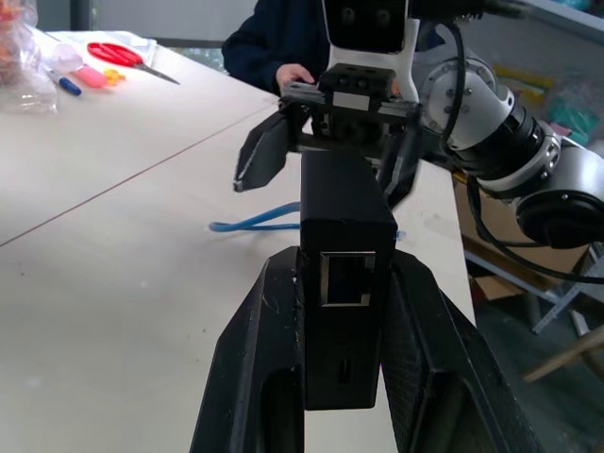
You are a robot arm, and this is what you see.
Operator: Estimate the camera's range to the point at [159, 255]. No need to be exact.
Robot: The depth is 30 centimeters.
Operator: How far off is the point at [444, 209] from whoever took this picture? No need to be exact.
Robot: It's about 58 centimeters away.
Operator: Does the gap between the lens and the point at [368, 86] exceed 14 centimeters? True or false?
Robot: True.
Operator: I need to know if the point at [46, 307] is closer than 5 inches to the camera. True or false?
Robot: False.
